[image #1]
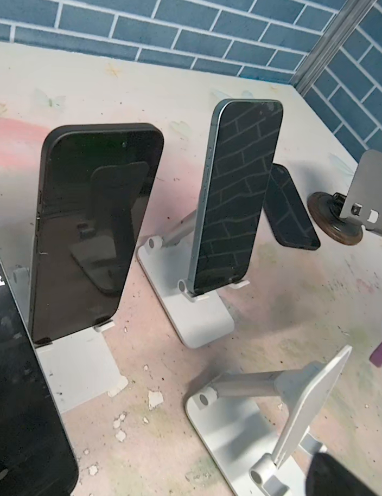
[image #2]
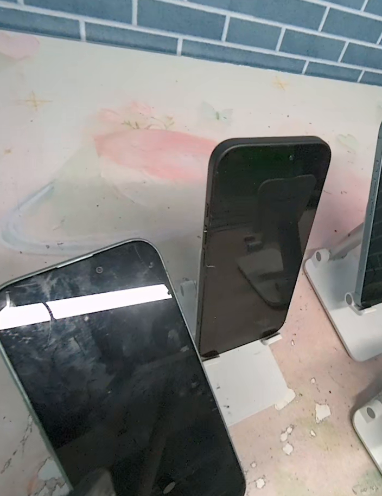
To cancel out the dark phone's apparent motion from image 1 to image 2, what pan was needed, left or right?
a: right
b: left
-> a: right
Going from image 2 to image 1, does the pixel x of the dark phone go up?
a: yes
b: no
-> b: no
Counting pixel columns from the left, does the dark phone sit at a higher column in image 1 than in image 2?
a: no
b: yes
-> a: no
